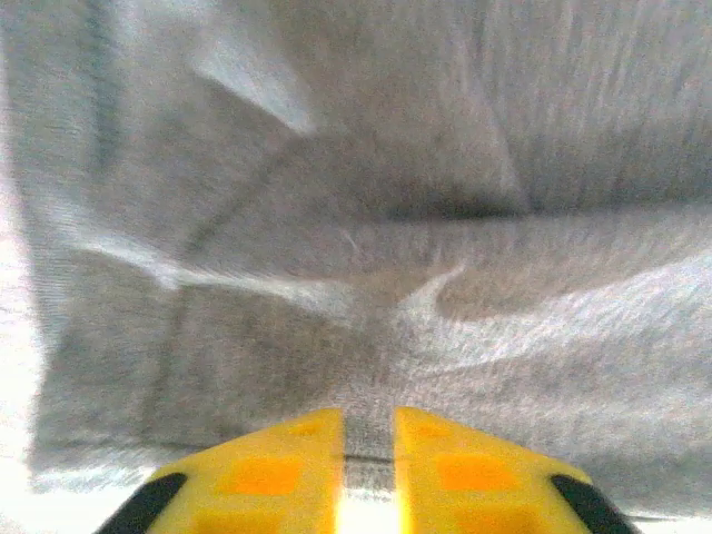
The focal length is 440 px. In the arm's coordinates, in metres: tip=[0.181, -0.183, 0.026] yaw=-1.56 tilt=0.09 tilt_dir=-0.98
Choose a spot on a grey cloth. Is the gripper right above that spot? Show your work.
Grey cloth: pixel (445, 223)
Going straight down, the gripper lands at: (362, 383)
Offset right in the picture ≈ 0.018 m
Offset up in the picture ≈ 0.041 m
Picture right, in the arm's axes = (cos(yaw), sin(yaw)) = (cos(-1.56), sin(-1.56)) = (0.011, -1.000)
Picture up, in the arm's axes = (-sin(yaw), cos(yaw)) = (1.000, 0.011)
Move = offset right * picture right + offset up * picture up = 0.018 * (0.011, -1.000) + 0.041 * (1.000, 0.011) = (0.041, -0.018) m
Goal = tip + move = (0.181, -0.183) + (0.041, -0.018) = (0.222, -0.201) m
Length of the move = sqrt(0.041^2 + (-0.018)^2) = 0.045 m
Lined up (within 0.02 m)? 0.045 >= 0.02, so no
